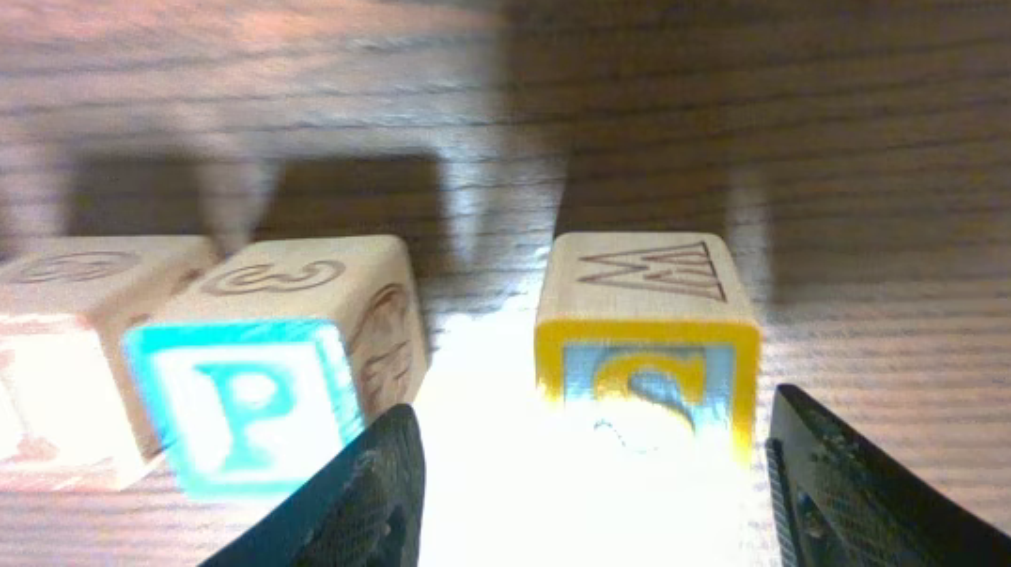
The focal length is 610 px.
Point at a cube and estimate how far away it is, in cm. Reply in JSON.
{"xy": [70, 442], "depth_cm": 9.0}
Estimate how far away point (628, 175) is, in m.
0.103
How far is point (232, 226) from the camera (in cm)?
11.0
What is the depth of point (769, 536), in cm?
12.9
